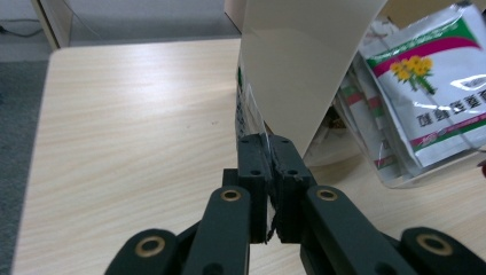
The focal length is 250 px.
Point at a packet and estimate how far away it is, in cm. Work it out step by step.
Position in the image: (425, 61)
Edge pixels: (416, 23), (473, 147)
Apparent size = √((473 − 416)² + (147 − 23)²) = 136 px
Physical size ≈ 8.2 cm
Depth = focal length × physical size / apparent size = 250 × 8.2 / 136 = 15.1 cm
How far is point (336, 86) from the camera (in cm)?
18.1
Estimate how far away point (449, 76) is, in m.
0.146
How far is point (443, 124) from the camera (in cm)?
14.4
